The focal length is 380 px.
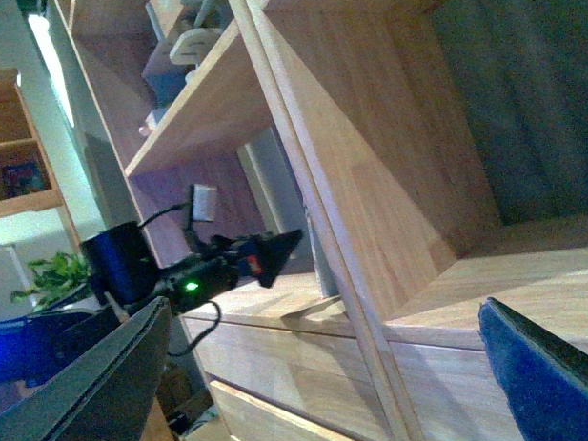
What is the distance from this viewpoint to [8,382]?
0.31 metres

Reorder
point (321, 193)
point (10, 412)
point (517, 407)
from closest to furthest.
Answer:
point (10, 412) → point (517, 407) → point (321, 193)

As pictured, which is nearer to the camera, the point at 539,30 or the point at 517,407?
the point at 517,407

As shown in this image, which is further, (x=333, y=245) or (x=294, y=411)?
(x=294, y=411)

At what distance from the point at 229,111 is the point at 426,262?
15.96 inches

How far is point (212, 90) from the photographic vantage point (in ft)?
1.69

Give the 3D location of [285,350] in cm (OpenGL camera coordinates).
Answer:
(-1.2, -18.5, -53.5)

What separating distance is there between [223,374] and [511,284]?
1.981 ft

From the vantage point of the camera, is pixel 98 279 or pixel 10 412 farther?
pixel 98 279

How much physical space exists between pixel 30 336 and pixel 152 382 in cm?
30.0

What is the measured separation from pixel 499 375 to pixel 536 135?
61.7 cm

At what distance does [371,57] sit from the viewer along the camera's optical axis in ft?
1.42

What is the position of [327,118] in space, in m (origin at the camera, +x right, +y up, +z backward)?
(0.033, 0.100, -0.375)

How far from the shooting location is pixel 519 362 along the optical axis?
0.09m

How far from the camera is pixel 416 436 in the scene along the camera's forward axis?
1.223ft

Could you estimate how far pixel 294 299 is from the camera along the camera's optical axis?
57.9cm

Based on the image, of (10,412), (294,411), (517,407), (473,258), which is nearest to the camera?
(10,412)

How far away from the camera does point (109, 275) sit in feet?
1.22

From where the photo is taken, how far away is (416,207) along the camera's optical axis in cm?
43.5

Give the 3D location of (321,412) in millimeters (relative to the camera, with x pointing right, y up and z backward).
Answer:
(38, -262, -510)

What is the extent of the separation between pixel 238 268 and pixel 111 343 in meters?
0.35

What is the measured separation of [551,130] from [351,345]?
0.45 metres

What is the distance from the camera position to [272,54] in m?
0.36
